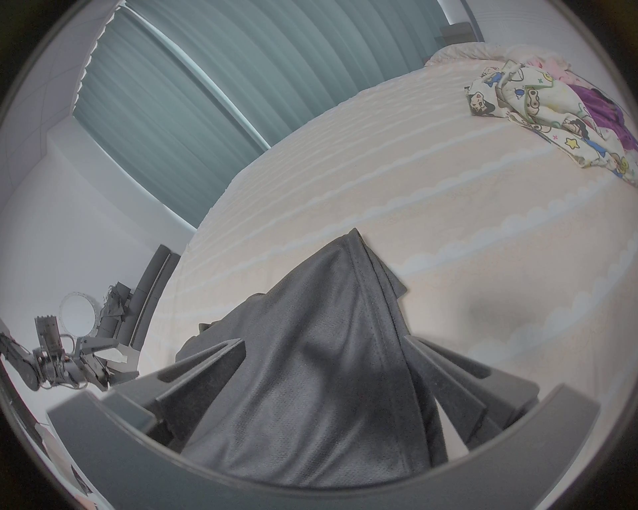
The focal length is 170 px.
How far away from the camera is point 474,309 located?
8.4 cm

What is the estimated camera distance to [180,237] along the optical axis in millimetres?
1827

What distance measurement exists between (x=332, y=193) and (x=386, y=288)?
176mm

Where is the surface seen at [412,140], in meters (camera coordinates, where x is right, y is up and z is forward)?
(0.145, 0.178, 0.216)

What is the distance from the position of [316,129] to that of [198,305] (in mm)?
724

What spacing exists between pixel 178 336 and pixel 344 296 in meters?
0.401

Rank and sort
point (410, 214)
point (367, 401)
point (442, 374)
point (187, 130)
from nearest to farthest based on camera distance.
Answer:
point (442, 374) < point (367, 401) < point (410, 214) < point (187, 130)

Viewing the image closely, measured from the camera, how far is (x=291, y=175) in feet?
1.319

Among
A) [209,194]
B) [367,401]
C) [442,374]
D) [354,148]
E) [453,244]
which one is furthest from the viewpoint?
[209,194]

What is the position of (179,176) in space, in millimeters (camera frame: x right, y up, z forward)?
(-1476, 835, 1418)

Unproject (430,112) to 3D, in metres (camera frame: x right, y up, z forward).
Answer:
(0.217, 0.277, 0.236)

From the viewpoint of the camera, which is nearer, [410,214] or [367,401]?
[367,401]

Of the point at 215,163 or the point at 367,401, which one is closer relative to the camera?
the point at 367,401

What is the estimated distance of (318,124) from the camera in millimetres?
667

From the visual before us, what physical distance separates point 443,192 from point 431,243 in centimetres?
6.3

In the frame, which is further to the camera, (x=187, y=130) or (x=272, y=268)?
(x=187, y=130)

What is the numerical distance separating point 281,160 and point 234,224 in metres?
0.315

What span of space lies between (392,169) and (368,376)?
9.00 inches

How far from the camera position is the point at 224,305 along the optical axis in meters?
0.248

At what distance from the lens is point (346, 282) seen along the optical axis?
0.419 feet

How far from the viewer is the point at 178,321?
12.94 inches

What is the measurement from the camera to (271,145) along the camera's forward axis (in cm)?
127.8

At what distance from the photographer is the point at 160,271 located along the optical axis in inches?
59.27
